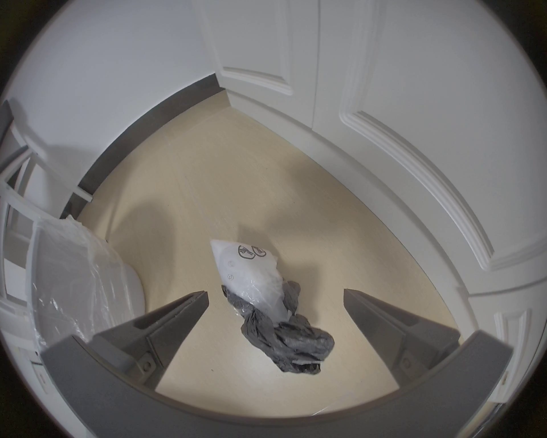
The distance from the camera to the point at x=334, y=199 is 28 cm.
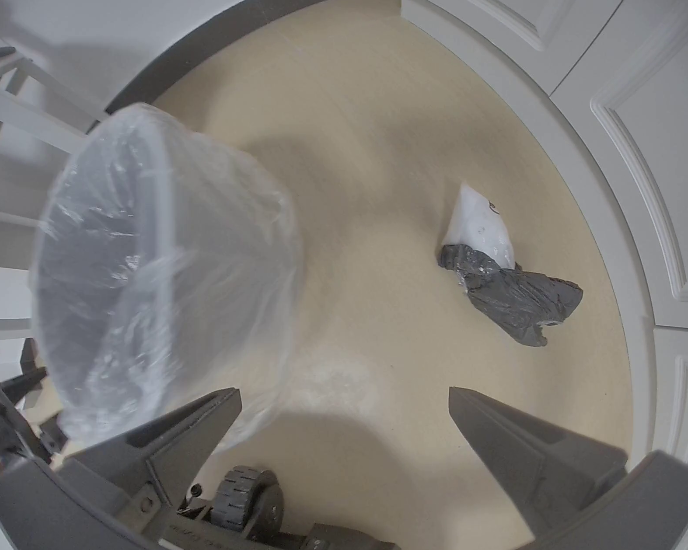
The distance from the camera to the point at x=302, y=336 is 32 cm.
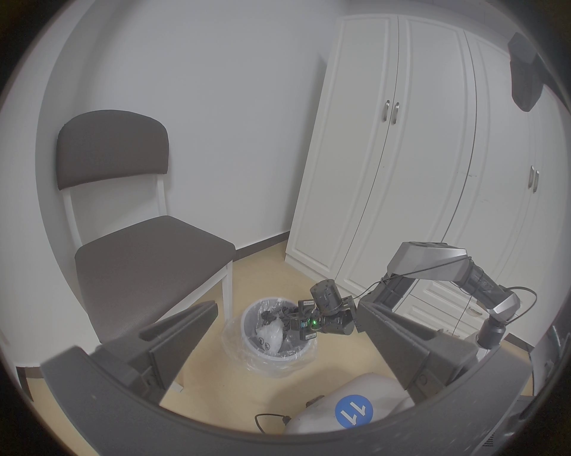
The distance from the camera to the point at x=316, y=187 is 86 cm.
